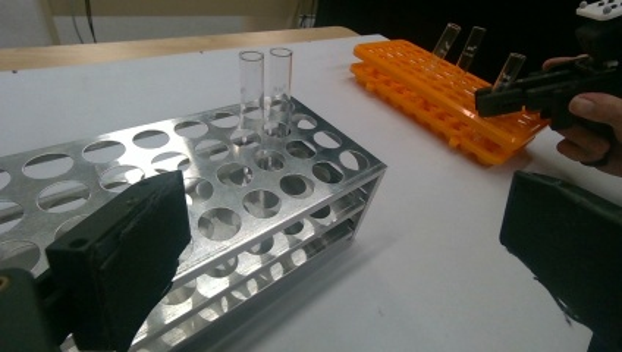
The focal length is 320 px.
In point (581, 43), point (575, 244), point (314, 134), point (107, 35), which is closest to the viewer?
point (575, 244)

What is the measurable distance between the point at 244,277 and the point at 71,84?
30.4cm

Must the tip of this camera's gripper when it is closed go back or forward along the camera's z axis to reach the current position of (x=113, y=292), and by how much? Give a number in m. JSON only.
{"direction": "back", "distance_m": 0.052}

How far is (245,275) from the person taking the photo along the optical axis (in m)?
0.160

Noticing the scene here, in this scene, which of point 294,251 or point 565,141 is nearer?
point 294,251

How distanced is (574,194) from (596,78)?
309 millimetres

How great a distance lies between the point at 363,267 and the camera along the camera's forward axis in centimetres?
23.1

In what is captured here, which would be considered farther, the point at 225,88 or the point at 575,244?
the point at 225,88

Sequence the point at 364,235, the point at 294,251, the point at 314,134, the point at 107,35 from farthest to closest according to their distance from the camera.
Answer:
the point at 107,35
the point at 364,235
the point at 314,134
the point at 294,251

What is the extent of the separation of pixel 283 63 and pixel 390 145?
0.191 m

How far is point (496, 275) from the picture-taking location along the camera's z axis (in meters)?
0.250

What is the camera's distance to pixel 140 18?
4.560 feet

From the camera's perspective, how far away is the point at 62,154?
0.154 m

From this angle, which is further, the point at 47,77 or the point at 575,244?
the point at 47,77

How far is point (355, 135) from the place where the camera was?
36.0cm

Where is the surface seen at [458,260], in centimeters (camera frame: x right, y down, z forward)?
(11.8, 6.7, 25.4)

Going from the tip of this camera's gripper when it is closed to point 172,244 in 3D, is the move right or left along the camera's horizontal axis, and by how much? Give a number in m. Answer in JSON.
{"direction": "left", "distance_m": 0.044}

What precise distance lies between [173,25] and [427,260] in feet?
5.430

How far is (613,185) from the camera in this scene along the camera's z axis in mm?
388

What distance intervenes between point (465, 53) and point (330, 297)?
34.0 cm

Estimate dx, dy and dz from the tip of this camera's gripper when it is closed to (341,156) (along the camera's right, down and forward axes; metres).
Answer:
(0.009, -0.015, 0.091)

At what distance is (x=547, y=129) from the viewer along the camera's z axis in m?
0.475

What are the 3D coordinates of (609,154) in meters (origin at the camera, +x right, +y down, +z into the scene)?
(0.308, -0.022, 0.326)

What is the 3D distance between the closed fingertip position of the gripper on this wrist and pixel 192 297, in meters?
0.090

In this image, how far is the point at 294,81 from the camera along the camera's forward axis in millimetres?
430

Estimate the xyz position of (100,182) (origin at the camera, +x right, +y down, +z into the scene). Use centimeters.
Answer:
(-9.7, 0.3, 14.5)

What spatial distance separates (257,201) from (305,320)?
0.279 ft
